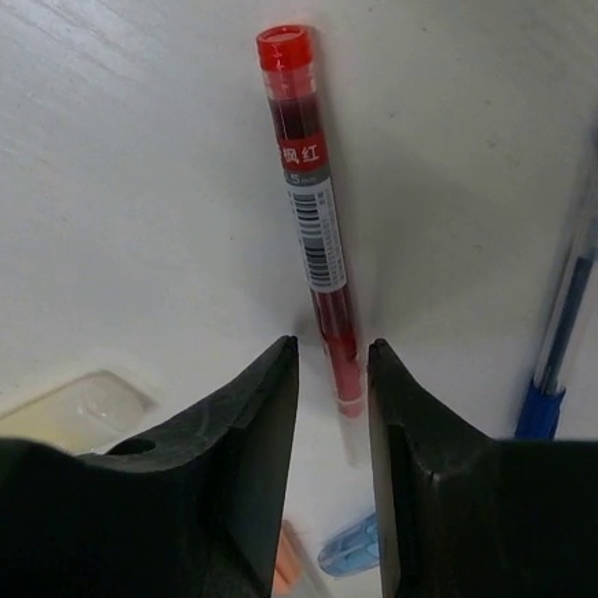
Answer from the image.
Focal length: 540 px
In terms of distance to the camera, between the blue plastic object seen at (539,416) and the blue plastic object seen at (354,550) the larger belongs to the blue plastic object seen at (354,550).
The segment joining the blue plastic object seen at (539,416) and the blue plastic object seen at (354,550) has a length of 4.5 inches.
